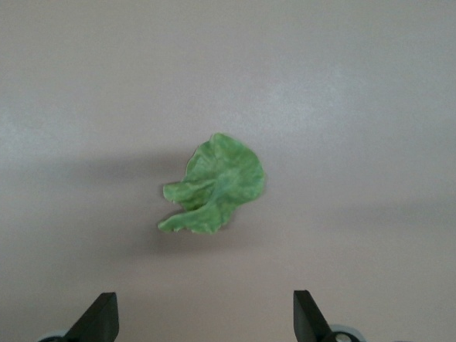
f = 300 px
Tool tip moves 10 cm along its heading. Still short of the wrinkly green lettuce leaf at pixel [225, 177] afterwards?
yes
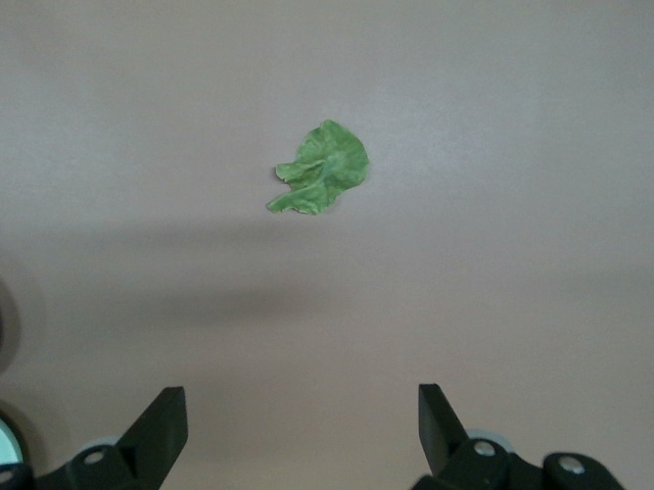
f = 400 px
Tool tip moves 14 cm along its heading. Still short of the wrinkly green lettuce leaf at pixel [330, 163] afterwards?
yes
